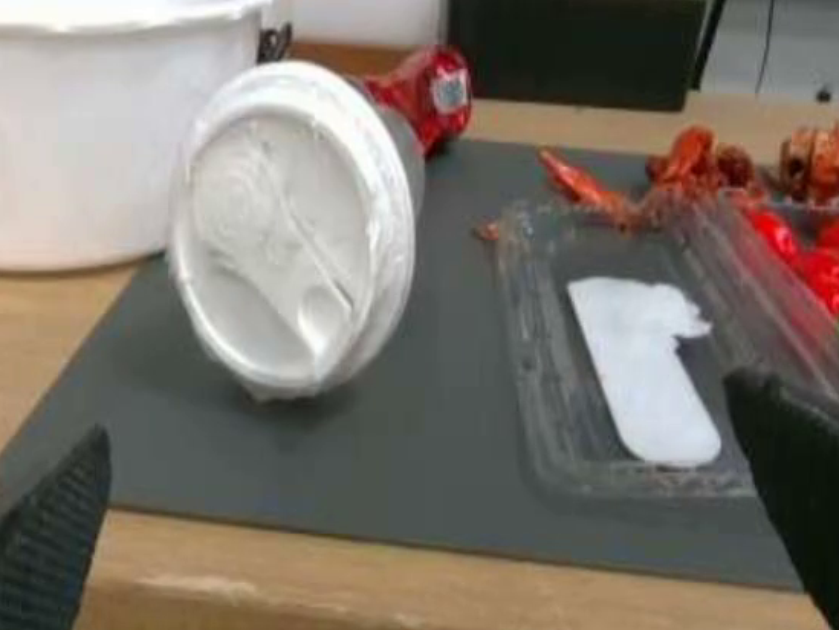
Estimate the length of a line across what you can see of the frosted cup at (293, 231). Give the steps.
Physical size ≈ 8.4 cm
Edge pixels: (170, 218), (416, 245)
Apparent size = sqrt((416 - 170)^2 + (245 - 218)^2) = 247 px
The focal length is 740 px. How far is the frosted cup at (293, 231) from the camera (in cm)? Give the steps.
Distance = focal length * physical size / apparent size = 740 * 8.4 / 247 = 25.2 cm
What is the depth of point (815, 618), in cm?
20.4
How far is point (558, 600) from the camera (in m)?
0.21
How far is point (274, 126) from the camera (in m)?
0.24
